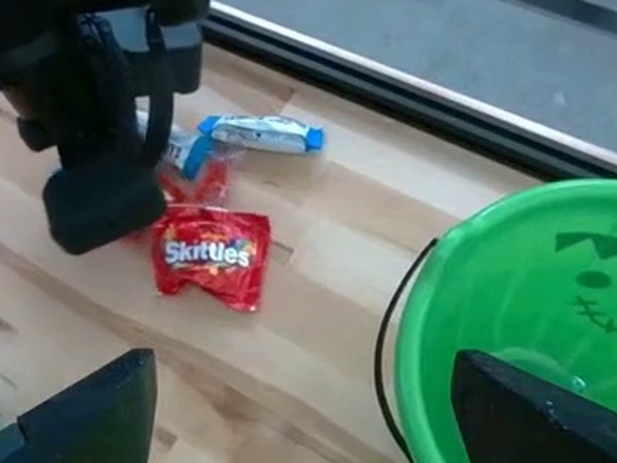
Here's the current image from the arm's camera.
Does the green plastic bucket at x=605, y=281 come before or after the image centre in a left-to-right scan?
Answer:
After
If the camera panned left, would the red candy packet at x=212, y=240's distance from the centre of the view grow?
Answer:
No
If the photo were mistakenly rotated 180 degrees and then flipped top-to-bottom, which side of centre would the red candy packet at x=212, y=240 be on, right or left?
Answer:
Right
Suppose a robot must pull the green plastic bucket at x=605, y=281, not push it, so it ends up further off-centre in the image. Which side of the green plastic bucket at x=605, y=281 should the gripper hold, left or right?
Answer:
Right
